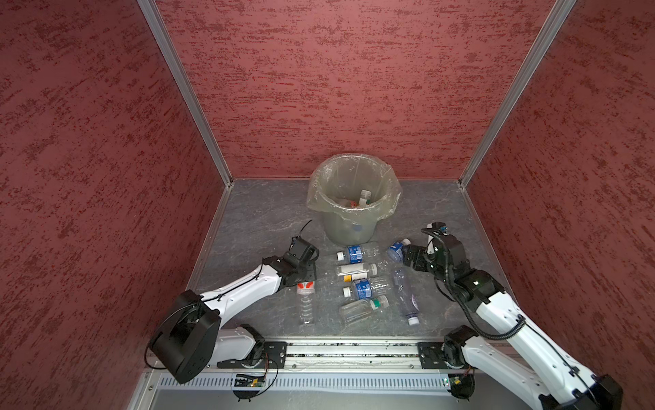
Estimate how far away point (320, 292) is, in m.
0.887
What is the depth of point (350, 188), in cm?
102.4
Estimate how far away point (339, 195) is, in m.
1.044
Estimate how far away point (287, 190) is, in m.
1.210
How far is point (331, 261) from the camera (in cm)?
96.5
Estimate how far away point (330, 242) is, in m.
1.016
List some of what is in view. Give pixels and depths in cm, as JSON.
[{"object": "tall clear bottle white cap", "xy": [408, 294], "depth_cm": 88.5}, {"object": "grey mesh waste bin", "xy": [352, 193], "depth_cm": 102.1}, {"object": "clear plastic bin liner", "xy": [357, 189], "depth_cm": 101.0}]
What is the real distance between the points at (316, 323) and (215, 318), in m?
0.463
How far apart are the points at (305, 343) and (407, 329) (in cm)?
33.5
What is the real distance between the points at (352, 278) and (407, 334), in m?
0.247
